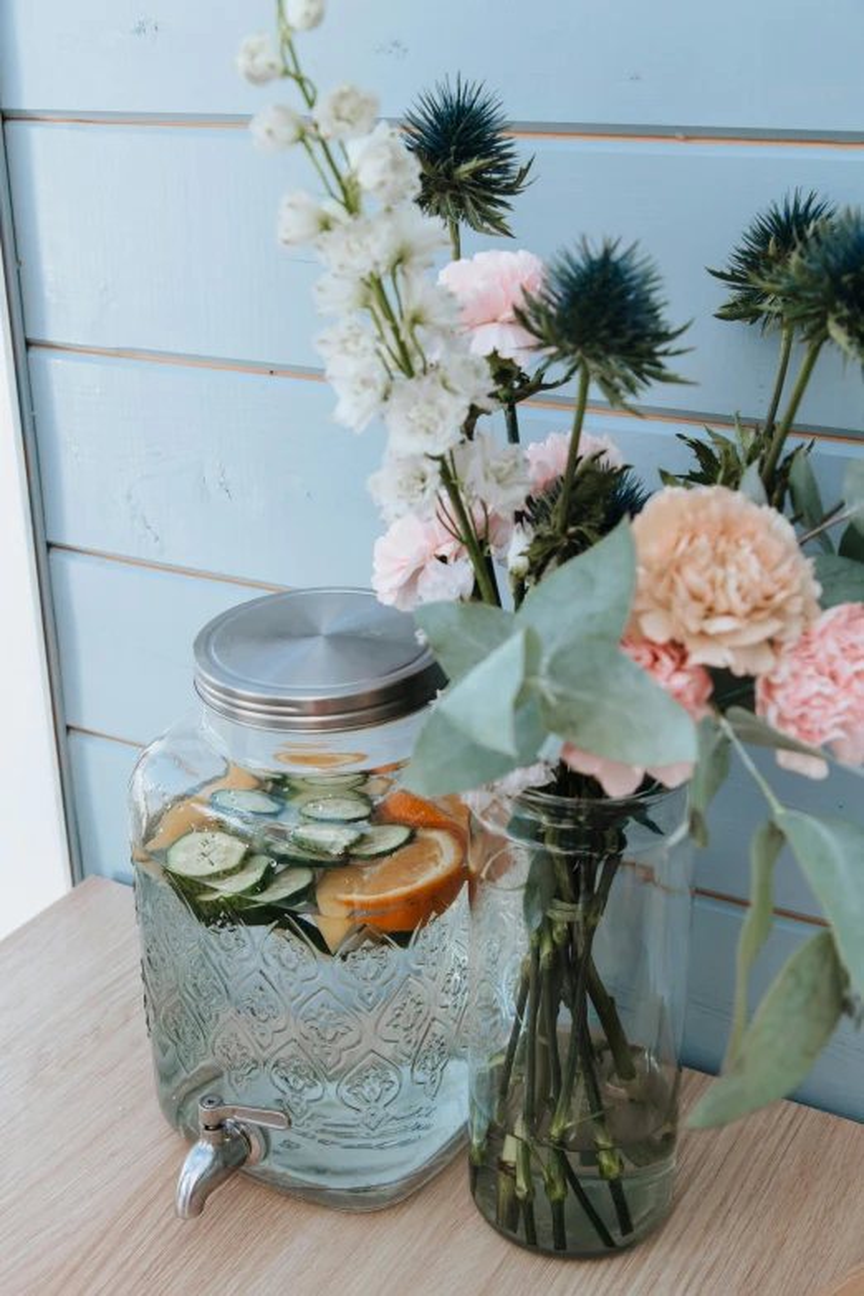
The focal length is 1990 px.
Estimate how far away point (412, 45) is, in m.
0.98
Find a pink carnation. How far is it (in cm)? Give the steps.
Location: (676, 687)
Edge pixels: (608, 795), (686, 652)
Size in pixels = sqrt((686 - 608)^2 + (795 - 652)^2) = 163 px
Real size: about 6.1 cm
Depth = focal length * real size / size in pixels = 1990 * 6.1 / 163 = 74.5 cm
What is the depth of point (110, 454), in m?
1.17
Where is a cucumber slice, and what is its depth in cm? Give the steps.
Location: (204, 854)
Edge pixels: (166, 859), (247, 848)
Size in pixels = sqrt((247 - 166)^2 + (859 - 848)^2) = 82 px
Real size: about 3.9 cm
Depth = focal length * real size / size in pixels = 1990 * 3.9 / 82 = 94.6 cm
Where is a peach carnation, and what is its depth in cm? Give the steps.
Location: (720, 578)
Edge pixels: (646, 505), (788, 641)
Size in pixels = sqrt((788 - 646)^2 + (641 - 505)^2) = 197 px
Real size: about 7.3 cm
Depth = focal length * real size / size in pixels = 1990 * 7.3 / 197 = 73.7 cm
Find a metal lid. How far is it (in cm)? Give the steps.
Location: (315, 662)
Edge pixels: (196, 659), (437, 666)
Size in pixels = sqrt((437 - 196)^2 + (666 - 659)^2) = 241 px
Real size: about 11.4 cm
Depth = focal length * real size / size in pixels = 1990 * 11.4 / 241 = 94.1 cm
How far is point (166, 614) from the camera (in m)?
1.20
